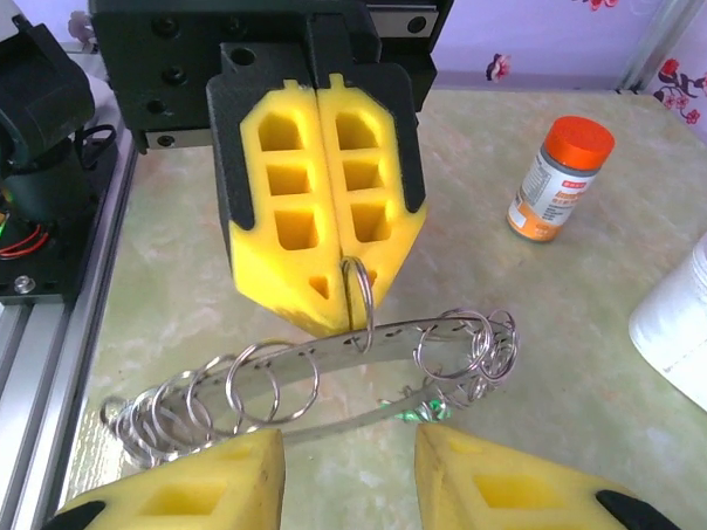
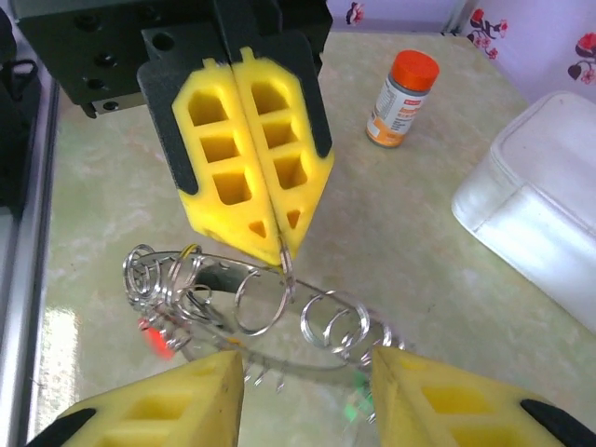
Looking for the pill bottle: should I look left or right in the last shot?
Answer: Right.
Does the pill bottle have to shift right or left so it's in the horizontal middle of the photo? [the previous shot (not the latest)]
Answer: Left.
